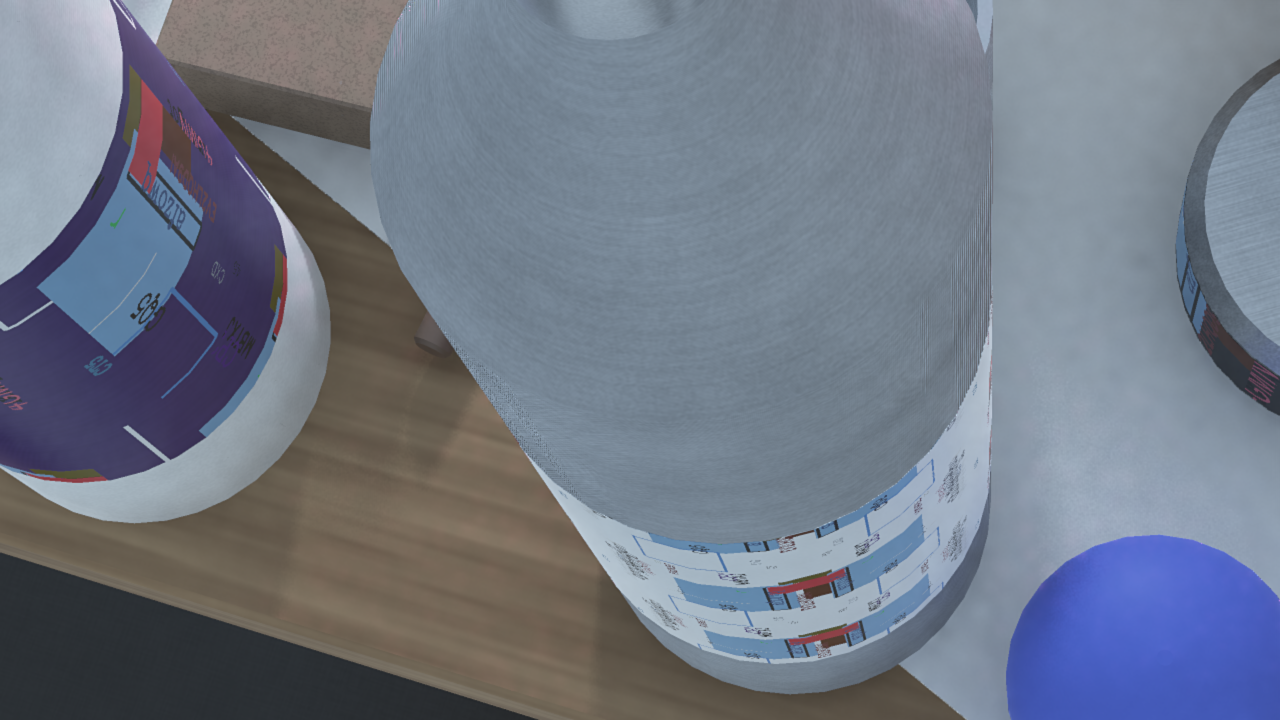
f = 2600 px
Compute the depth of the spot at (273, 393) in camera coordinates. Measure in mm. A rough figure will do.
around 582mm

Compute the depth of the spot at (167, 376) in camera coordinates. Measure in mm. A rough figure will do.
around 531mm

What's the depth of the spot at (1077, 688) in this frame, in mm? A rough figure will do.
around 510mm

